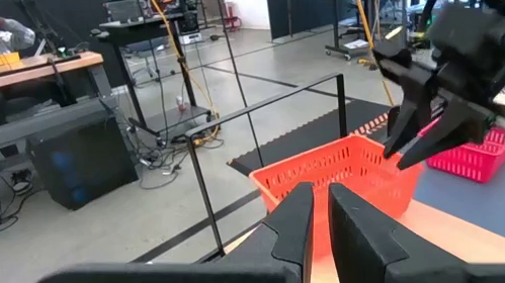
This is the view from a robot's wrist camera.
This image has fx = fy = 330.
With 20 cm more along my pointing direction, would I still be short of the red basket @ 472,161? yes
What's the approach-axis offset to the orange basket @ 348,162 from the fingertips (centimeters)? about 27.9 cm
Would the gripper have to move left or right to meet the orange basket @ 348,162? right
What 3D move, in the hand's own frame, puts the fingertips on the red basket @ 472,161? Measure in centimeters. right 24.7 cm / down 12.3 cm / forward 32.8 cm
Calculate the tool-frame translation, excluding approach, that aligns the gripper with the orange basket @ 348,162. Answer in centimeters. right 6.3 cm / down 10.4 cm
